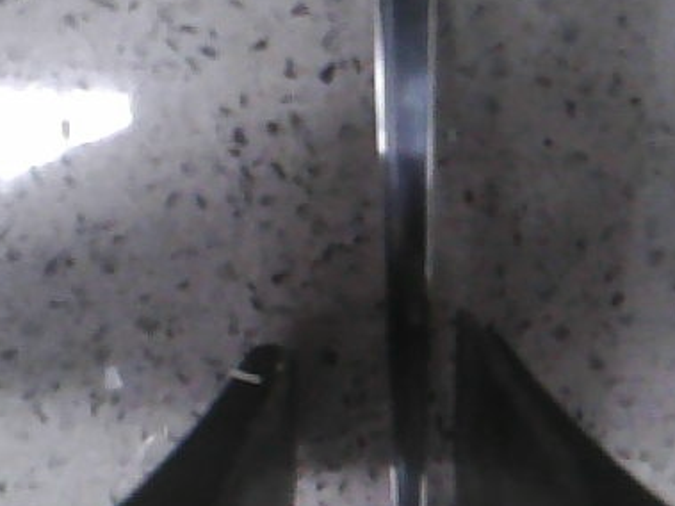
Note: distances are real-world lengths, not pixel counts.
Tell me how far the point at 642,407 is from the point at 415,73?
0.066 meters

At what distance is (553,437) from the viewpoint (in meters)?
0.088

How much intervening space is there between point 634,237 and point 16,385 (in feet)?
0.296

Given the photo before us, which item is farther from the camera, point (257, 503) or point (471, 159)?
point (471, 159)

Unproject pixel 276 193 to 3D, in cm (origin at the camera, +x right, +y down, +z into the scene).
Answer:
(-0.8, -0.8, 11.9)

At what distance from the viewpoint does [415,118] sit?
0.116 m

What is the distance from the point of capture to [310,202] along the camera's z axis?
120 mm

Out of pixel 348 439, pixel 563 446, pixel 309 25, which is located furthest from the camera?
pixel 348 439

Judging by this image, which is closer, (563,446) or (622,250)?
(563,446)

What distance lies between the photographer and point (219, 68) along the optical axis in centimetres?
11.2

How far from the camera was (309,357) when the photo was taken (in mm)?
129

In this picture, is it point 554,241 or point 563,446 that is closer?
point 563,446

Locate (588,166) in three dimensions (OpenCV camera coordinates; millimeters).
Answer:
(36, -12, 123)

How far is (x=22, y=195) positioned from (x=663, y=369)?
9.7cm

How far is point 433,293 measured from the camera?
128 mm

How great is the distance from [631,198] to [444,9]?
0.040 metres

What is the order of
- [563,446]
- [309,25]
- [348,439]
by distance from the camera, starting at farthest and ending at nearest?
[348,439] → [309,25] → [563,446]

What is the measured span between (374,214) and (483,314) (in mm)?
23

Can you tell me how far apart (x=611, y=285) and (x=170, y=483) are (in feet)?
0.247

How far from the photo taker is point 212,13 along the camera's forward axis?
0.360 ft

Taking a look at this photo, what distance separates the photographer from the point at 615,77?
119 mm

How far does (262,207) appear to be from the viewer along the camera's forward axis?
120 millimetres

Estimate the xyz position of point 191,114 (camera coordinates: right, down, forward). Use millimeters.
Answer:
(-19, -18, 114)
